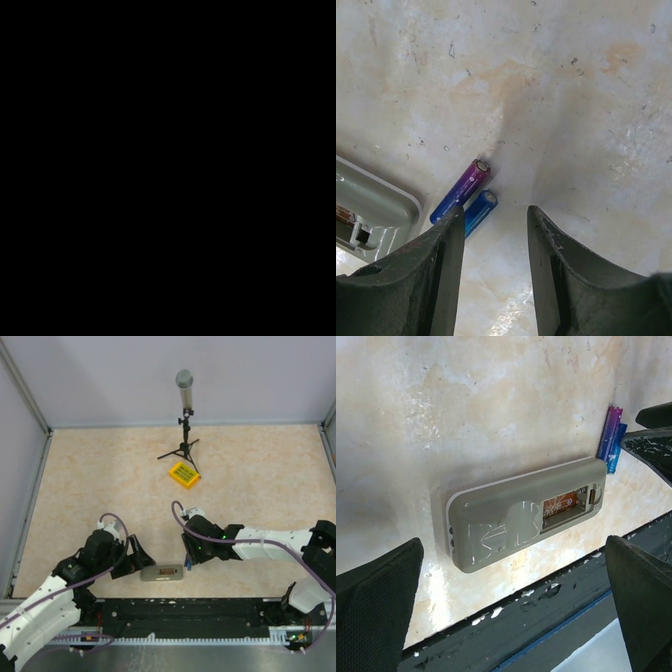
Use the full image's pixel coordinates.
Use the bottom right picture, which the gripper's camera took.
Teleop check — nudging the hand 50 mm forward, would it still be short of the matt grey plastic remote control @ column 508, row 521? No.
